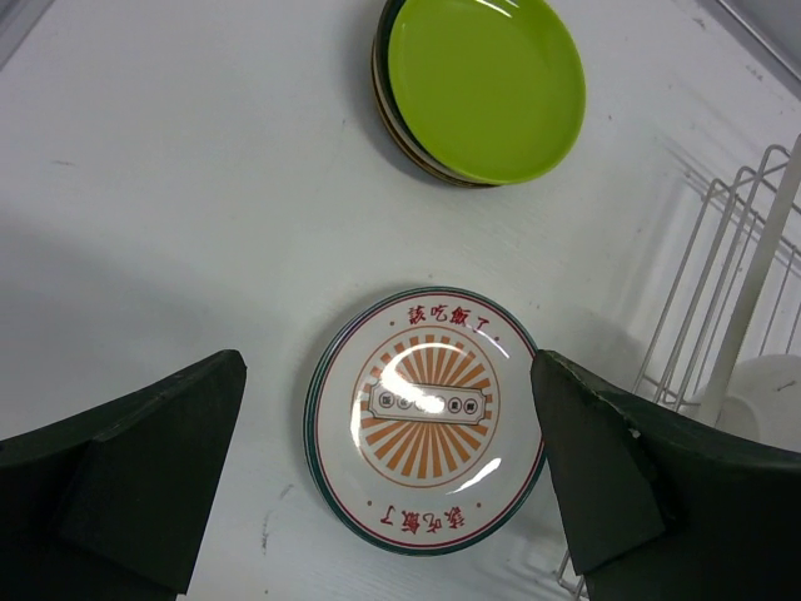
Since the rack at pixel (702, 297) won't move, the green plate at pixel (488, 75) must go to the right in the image to meet it.
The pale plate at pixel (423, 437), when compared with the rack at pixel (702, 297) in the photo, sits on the left.
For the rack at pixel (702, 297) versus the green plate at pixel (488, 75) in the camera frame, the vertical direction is down.
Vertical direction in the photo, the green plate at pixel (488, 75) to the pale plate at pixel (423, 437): down.
